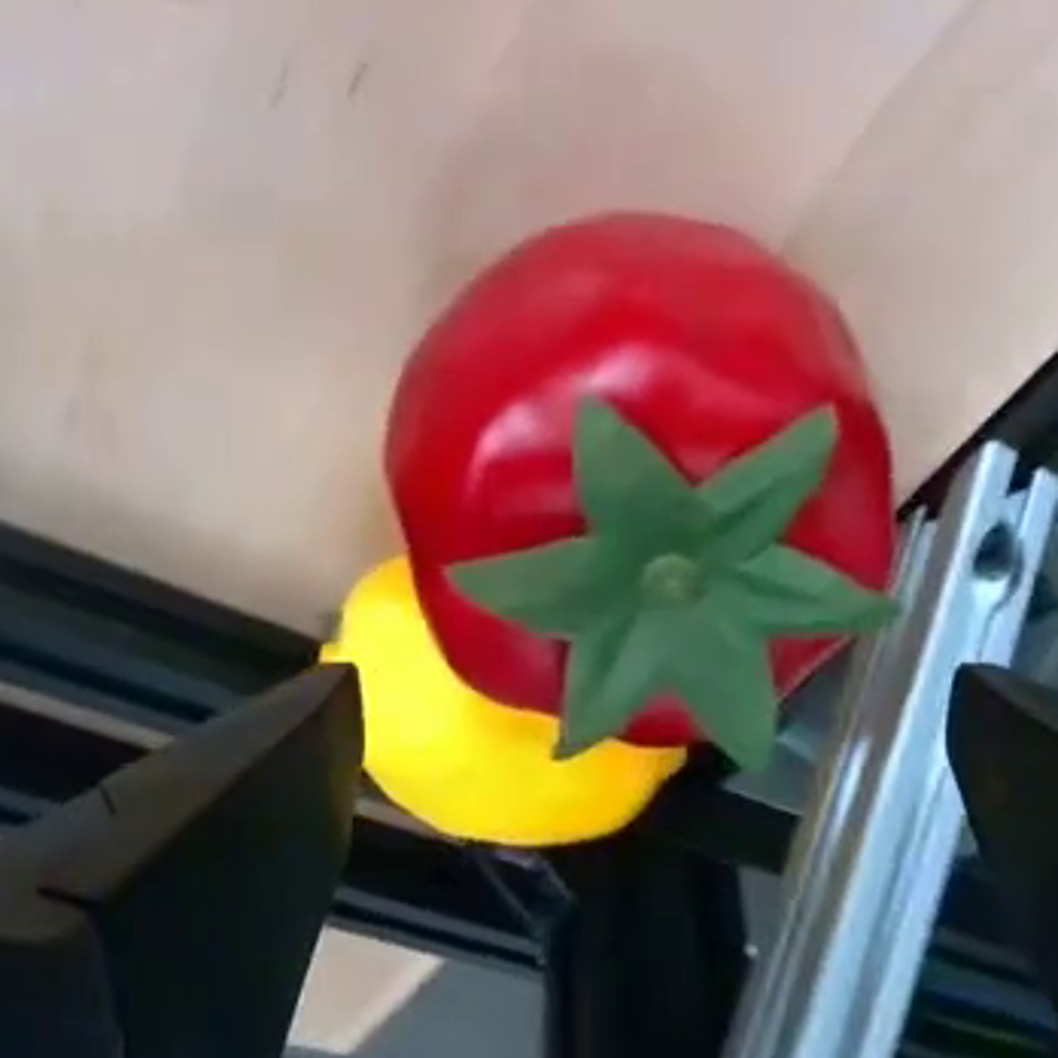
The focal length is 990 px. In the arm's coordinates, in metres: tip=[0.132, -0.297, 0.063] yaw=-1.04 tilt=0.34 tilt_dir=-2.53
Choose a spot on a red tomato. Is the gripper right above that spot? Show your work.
Red tomato: pixel (633, 487)
Where the gripper would land: (662, 664)
Gap right in the image ≈ -0.003 m
Gap up in the image ≈ 0.020 m
Image right, in the arm's axes = (cos(yaw), sin(yaw)) = (cos(-1.04), sin(-1.04)) = (0.506, -0.862)
Image up, in the arm's axes = (-sin(yaw), cos(yaw)) = (0.862, 0.506)
Move = gap right · image right + gap up · image up = -0.003 · (0.506, -0.862) + 0.020 · (0.862, 0.506) = (0.016, 0.013) m
Goal = tip + move = (0.132, -0.297) + (0.016, 0.013) = (0.148, -0.284) m
Distance to move = √(0.016² + 0.013²) = 0.021 m
Lined up (within 0.02 m)? 0.021 ≥ 0.02, so no
